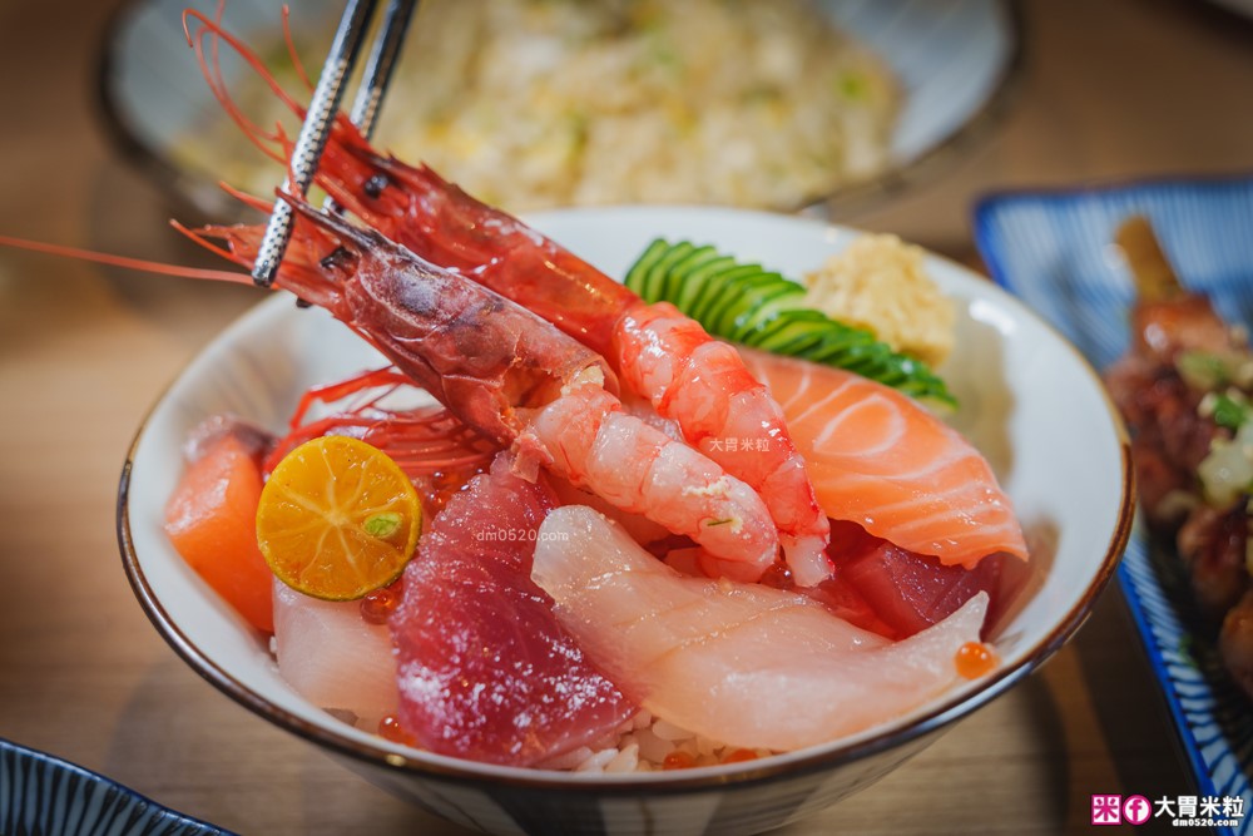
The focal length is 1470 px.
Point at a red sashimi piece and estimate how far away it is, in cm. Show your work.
Pixel: (493, 638)
Edge pixels: (460, 493), (520, 763)
Size in pixels = √((520 − 460)² + (763 − 493)²) = 277 px
True size ≈ 3.9 cm
Distance = focal length × true size ÷ size in pixels = 1470 × 3.9 ÷ 277 = 20.7 cm
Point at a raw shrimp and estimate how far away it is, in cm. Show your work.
Pixel: (578, 312)
Edge pixels: (192, 36), (828, 528)
Size in pixels = √((828 − 192)² + (528 − 36)²) = 804 px
True size ≈ 13.1 cm
Distance = focal length × true size ÷ size in pixels = 1470 × 13.1 ÷ 804 = 24.0 cm
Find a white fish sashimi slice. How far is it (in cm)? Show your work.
Pixel: (734, 642)
Edge pixels: (531, 574), (937, 694)
Size in pixels = √((937 − 531)² + (694 − 574)²) = 423 px
True size ≈ 6.0 cm
Distance = focal length × true size ÷ size in pixels = 1470 × 6.0 ÷ 423 = 20.9 cm
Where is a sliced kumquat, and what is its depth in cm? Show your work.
Pixel: (337, 519)
Edge pixels: (257, 542), (416, 496)
Size in pixels = √((416 − 257)² + (542 − 496)²) = 166 px
True size ≈ 2.5 cm
Distance = focal length × true size ÷ size in pixels = 1470 × 2.5 ÷ 166 = 22.1 cm
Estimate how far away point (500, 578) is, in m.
0.213
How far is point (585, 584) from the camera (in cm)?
21.0
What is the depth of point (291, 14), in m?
0.483
